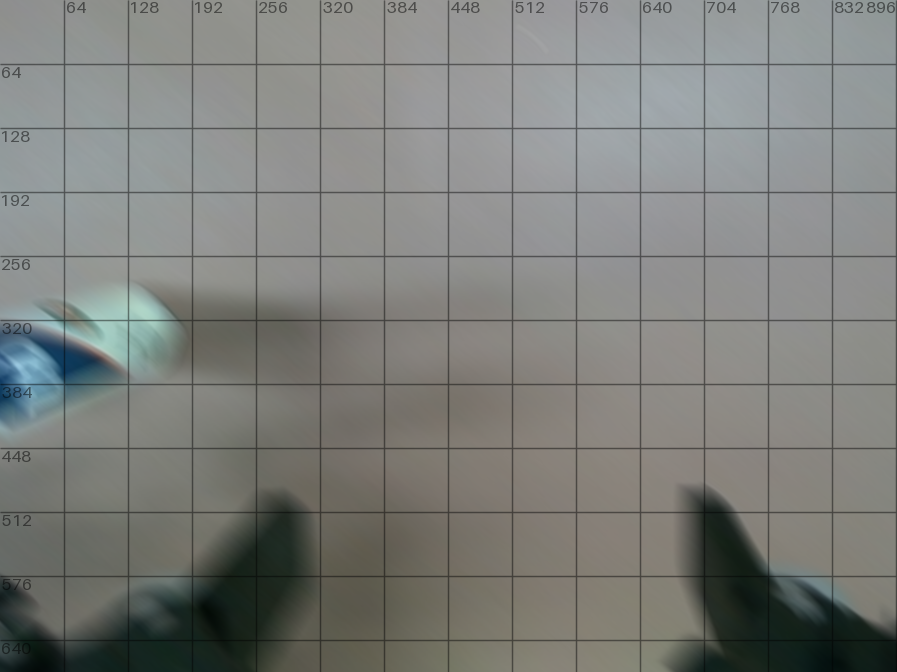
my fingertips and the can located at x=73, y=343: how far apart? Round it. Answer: The fingertips are 17 inches from the can located at x=73, y=343.
